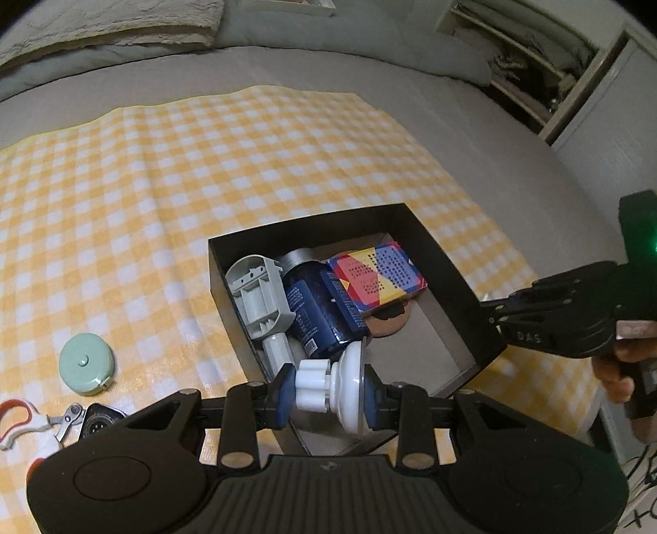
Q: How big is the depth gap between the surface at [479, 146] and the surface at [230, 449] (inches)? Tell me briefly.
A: by 23.9 in
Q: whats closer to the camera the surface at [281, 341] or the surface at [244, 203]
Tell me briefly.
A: The surface at [281, 341], I think.
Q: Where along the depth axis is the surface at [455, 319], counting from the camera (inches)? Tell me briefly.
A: Looks like 11.2 in.
